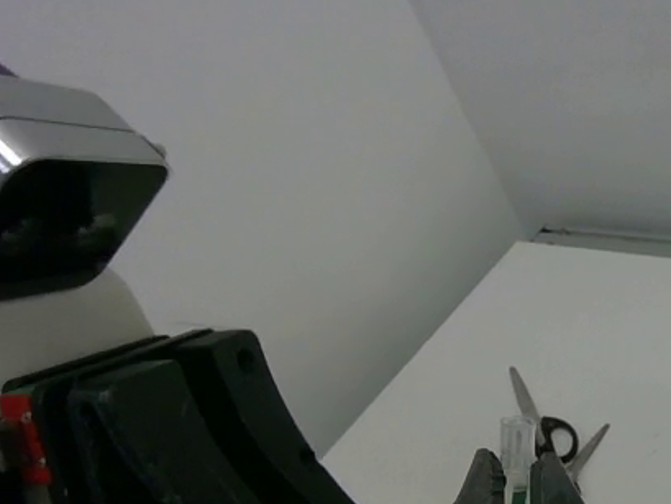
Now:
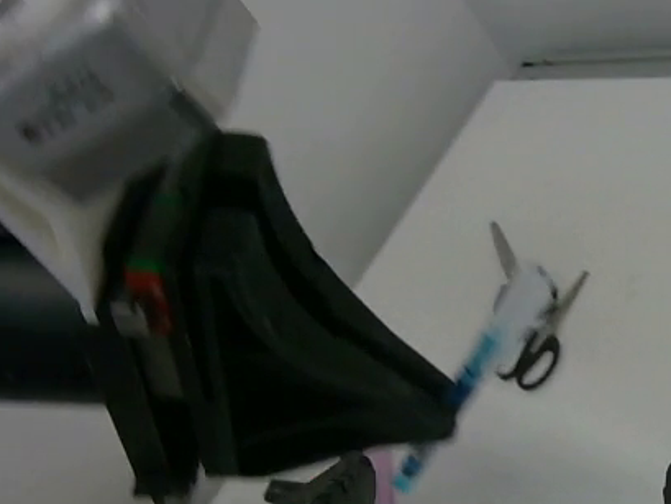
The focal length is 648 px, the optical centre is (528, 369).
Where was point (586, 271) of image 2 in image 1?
[607, 424]
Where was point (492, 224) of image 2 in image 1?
[512, 368]
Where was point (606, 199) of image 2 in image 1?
[625, 359]
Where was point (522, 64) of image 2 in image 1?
[541, 230]
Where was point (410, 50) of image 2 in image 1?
[442, 204]
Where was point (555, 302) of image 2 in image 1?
[575, 450]
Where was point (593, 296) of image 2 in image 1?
[613, 447]
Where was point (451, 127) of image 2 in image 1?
[467, 275]
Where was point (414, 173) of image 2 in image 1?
[427, 312]
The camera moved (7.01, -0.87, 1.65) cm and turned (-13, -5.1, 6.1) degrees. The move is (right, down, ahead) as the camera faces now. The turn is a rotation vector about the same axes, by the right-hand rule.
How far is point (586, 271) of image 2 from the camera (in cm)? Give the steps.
Same point in image 1: (607, 424)
Lens distortion: small
Corrected for the turn = (607, 424) rotated by (13, 5.1, -6.1) degrees = (665, 264)
Parallax in x = 665 - 586 = 79 px
Pixels from centre = 665 - 528 = 137 px
Depth = (focal length · move right - pixels from centre · move ahead) / parallax = (648 · 7.01 - 137 · 1.65) / 79 = (4542.48 - 226.05) / 79 = 4316.43 / 79 = 54.6 cm
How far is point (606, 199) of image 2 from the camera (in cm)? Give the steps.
Same point in image 1: (625, 359)
Lens distortion: small
Corrected for the turn = (625, 359) rotated by (13, 5.1, -6.1) degrees = (679, 193)
Parallax in x = 679 - 606 = 73 px
Pixels from centre = 679 - 528 = 151 px
Depth = (focal length · move right - pixels from centre · move ahead) / parallax = (648 · 7.01 - 151 · 1.65) / 73 = (4542.48 - 249.15) / 73 = 4293.33 / 73 = 58.8 cm
